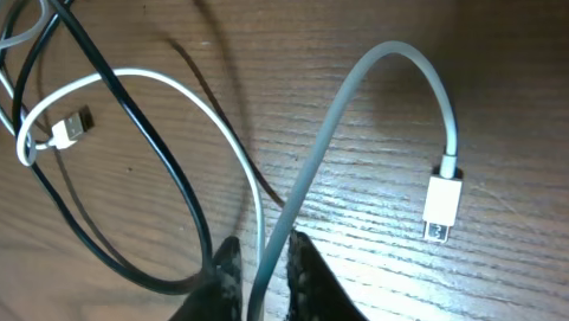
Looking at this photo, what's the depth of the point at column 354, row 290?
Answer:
6.4 inches
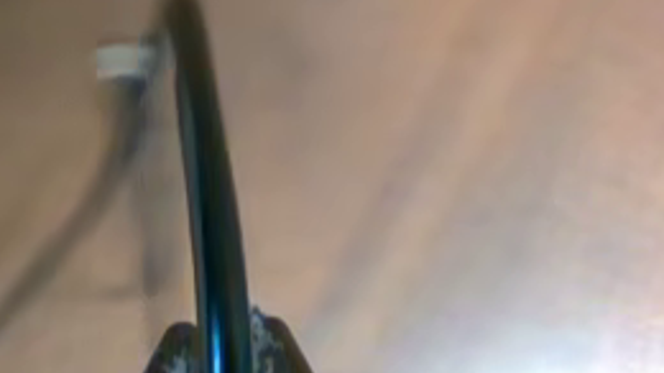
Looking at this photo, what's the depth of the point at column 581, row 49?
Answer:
12.5 inches
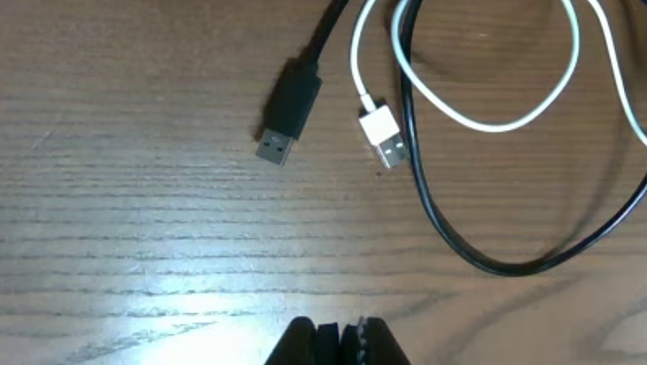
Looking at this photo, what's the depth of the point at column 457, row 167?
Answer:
10.0 inches
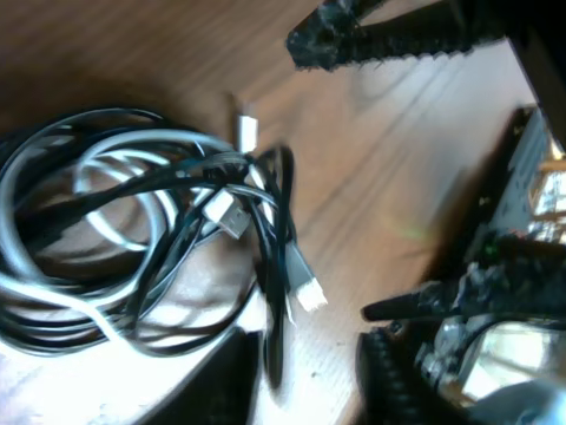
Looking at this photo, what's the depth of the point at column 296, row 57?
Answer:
5.1 inches
